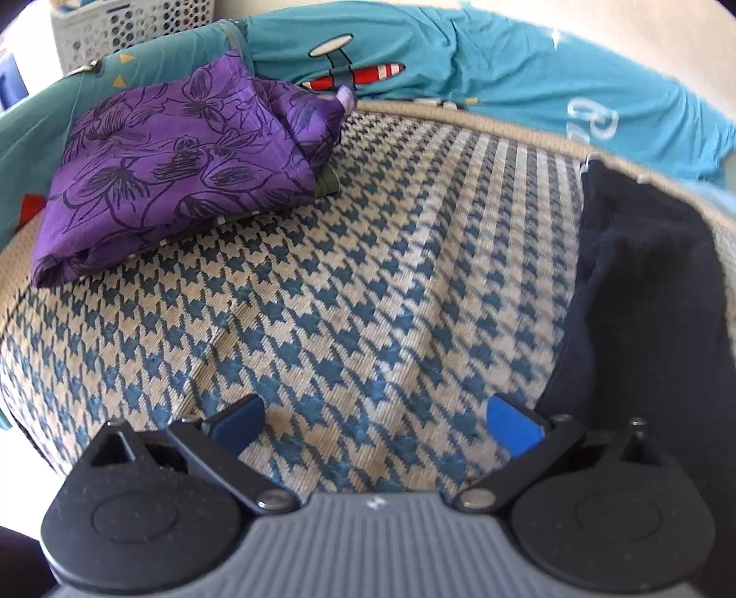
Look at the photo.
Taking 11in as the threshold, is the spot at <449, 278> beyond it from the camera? no
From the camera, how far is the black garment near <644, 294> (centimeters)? Maybe 19.6cm.
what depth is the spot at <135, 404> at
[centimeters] It's roughly 14.8cm from the lens.
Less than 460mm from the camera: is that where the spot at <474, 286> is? yes
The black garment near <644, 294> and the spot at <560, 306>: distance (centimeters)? Around 7.5cm, point to point.
